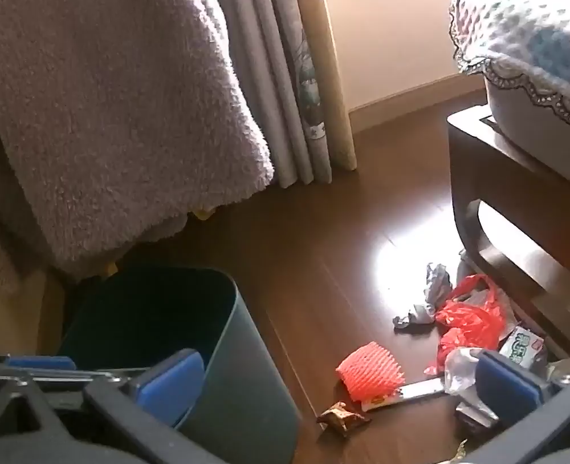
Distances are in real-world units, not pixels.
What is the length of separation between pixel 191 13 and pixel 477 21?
13.82 inches

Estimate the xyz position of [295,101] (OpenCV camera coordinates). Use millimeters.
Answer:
(19, -296, 940)

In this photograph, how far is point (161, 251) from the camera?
1018mm

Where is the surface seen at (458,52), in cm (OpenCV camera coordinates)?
(23.5, -25.5, 52.1)

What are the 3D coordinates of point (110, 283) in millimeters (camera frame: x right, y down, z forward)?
(-218, 62, 495)

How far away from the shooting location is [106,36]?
323mm

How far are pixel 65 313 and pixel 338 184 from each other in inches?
29.85

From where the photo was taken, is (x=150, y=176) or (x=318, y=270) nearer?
(x=150, y=176)

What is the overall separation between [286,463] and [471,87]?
3.901ft

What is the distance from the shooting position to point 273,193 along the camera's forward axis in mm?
1068

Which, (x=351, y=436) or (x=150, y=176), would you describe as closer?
(x=150, y=176)

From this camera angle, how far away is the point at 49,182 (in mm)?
362

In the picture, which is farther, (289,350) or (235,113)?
(289,350)

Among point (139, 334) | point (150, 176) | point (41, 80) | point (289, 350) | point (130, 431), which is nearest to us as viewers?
point (130, 431)

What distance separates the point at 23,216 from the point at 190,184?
0.285 meters

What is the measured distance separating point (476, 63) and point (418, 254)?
42.7 centimetres

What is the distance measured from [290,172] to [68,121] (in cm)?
73.5

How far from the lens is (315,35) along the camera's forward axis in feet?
2.791

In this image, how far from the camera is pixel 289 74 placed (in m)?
0.906

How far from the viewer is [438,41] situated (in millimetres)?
1091

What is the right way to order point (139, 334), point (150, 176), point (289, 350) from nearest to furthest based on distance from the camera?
point (150, 176) → point (139, 334) → point (289, 350)

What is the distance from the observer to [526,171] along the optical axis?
1.533 ft

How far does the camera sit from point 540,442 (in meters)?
0.056
